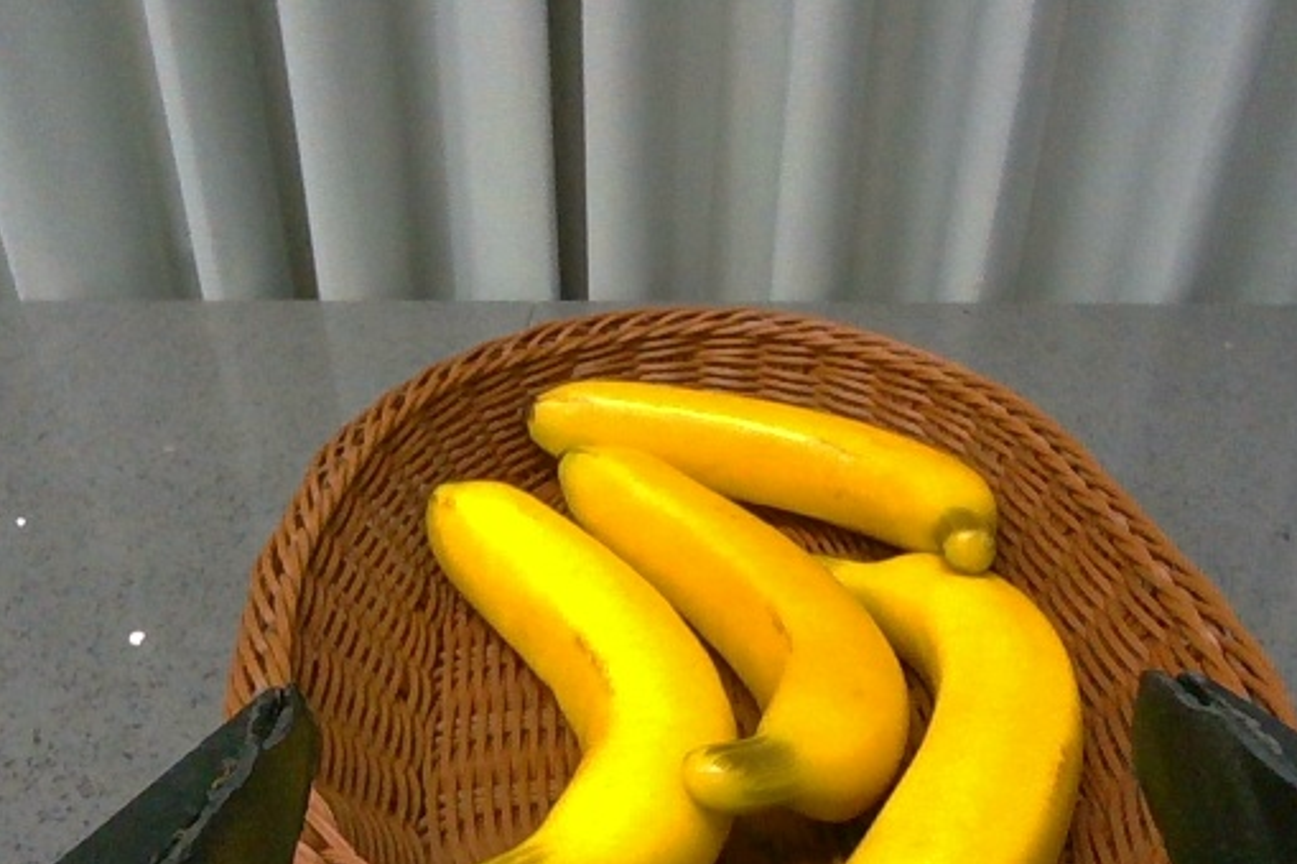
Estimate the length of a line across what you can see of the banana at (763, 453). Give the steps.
True size ≈ 17.4 cm
Opposite edges: (545, 391), (994, 519)
Size in the image = √((994 − 545)² + (519 − 391)²) = 467 px
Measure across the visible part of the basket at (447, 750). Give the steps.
True size ≈ 24.5 cm
Opposite edges: (228, 691), (1282, 691)
Size in the image = 1282 − 228 = 1054 px
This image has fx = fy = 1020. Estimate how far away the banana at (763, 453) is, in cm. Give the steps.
Distance = focal length × true size ÷ size in the image = 1020 × 17.4 ÷ 467 = 38.0 cm
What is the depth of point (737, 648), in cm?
30.2
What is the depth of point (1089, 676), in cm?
29.1
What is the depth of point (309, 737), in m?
0.10
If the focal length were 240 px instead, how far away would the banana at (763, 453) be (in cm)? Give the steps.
Distance = focal length × true size ÷ size in the image = 240 × 17.4 ÷ 467 = 8.9 cm
